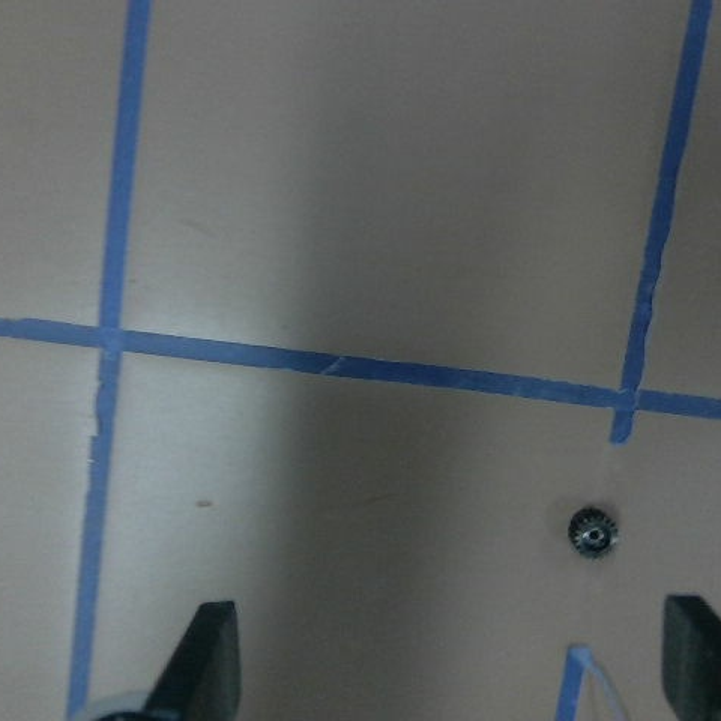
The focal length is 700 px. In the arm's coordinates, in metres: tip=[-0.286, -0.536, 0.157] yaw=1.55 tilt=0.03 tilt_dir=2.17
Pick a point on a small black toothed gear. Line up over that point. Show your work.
Small black toothed gear: at (592, 532)
Going straight down, the gripper lands at: (410, 451)
Error right in the image ≈ 0.087 m
Error up in the image ≈ -0.041 m
Image right, in the arm's axes = (cos(yaw), sin(yaw)) = (cos(1.55), sin(1.55)) = (0.021, 1.000)
Image up, in the arm's axes = (-sin(yaw), cos(yaw)) = (-1.000, 0.021)
Move = error right * image right + error up * image up = 0.087 * (0.021, 1.000) + (-0.041) * (-1.000, 0.021) = (0.043, 0.086) m
Target = tip + move = (-0.286, -0.536) + (0.043, 0.086) = (-0.243, -0.450) m
Distance to move = sqrt(0.043^2 + 0.086^2) = 0.096 m
Lined up already (within 0.02 m)? 0.096 >= 0.02, so no
